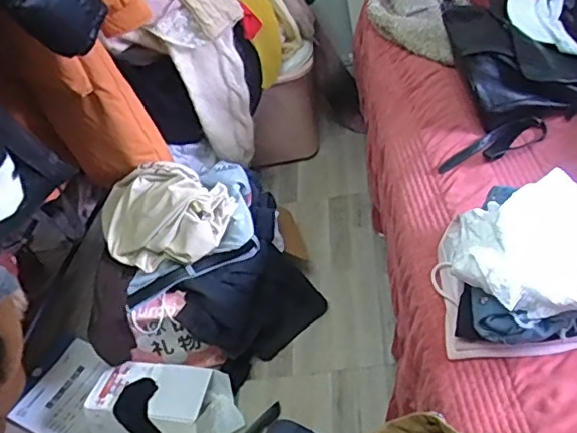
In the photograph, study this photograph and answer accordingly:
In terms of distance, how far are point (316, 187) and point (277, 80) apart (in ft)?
1.24

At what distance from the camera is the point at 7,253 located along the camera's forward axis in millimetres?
1410

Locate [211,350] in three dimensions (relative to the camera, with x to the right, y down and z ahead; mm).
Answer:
(-176, 310, 1369)

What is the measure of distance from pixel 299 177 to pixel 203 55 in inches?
20.40

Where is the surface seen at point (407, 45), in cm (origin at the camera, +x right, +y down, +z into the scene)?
(27.5, -39.2, 132.5)

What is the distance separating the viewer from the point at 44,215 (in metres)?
1.31

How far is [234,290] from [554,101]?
76.6 centimetres

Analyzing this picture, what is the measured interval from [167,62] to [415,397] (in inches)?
38.60

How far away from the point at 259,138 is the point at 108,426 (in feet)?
2.82

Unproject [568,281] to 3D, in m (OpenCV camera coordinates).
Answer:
(0.343, 0.080, 0.677)

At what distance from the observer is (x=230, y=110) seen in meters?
1.57

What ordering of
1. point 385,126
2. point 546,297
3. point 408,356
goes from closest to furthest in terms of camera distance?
1. point 546,297
2. point 408,356
3. point 385,126

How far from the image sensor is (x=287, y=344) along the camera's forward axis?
1.39 metres

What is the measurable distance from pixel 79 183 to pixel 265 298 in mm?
785

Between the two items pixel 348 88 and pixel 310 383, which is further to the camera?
pixel 348 88

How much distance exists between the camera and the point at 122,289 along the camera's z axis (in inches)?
51.35

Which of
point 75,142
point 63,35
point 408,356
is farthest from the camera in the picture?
point 75,142

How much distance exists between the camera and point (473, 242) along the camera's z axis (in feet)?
2.54

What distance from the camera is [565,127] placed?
3.389ft

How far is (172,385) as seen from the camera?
1.28 meters

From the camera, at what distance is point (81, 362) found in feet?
4.84

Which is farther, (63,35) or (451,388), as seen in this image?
(63,35)
